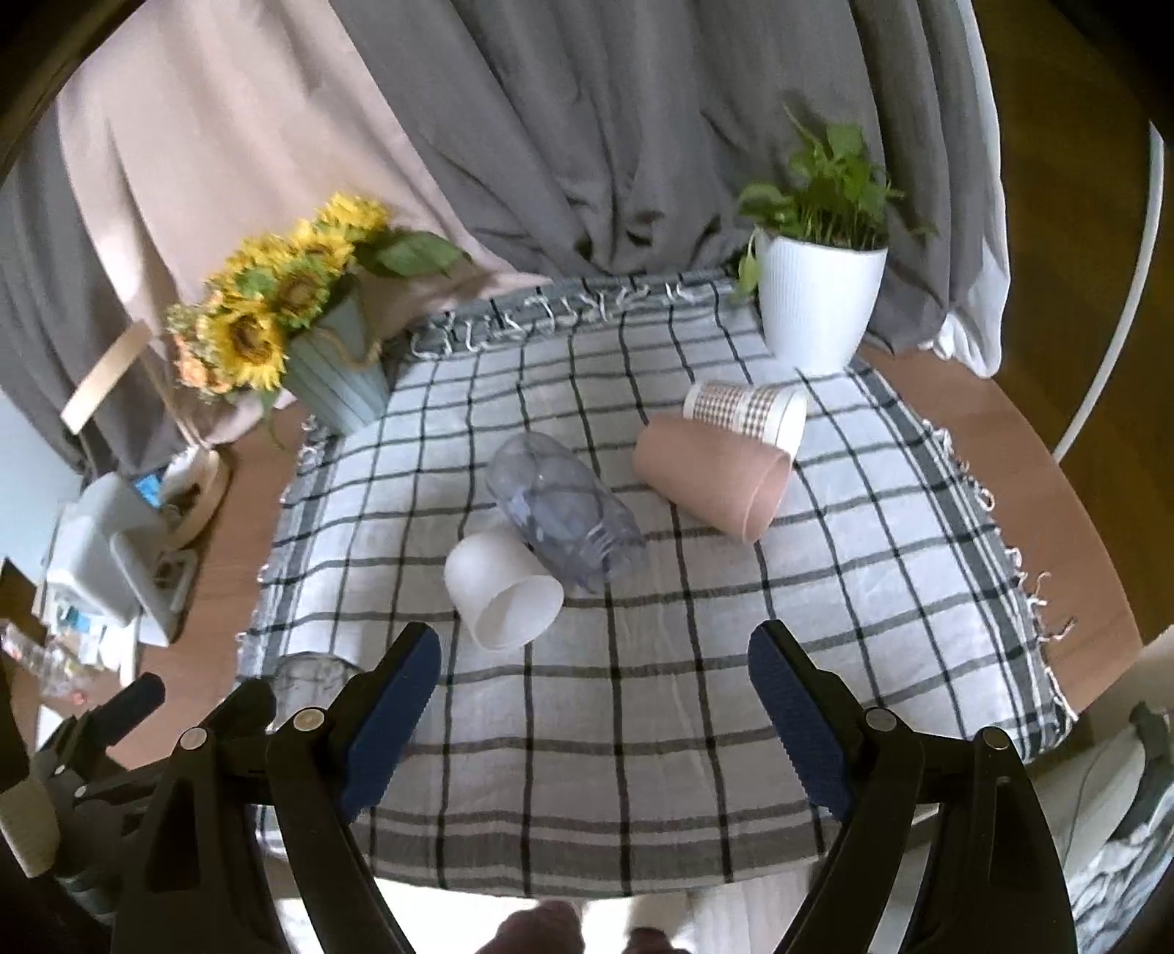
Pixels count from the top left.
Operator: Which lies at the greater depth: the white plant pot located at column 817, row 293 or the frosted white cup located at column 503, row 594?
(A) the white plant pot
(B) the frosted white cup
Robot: A
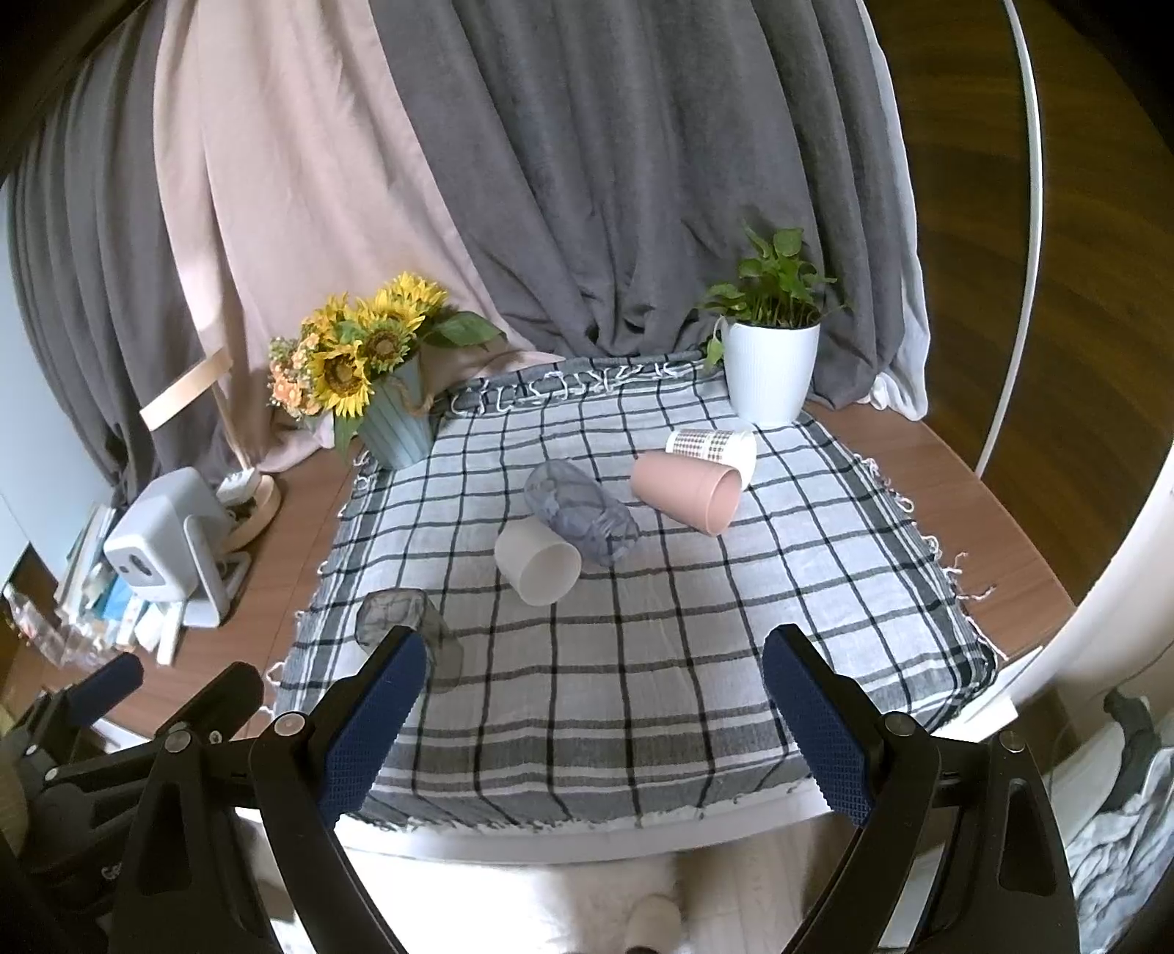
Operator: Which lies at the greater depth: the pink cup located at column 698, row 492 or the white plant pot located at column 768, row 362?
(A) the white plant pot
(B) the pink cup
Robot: A
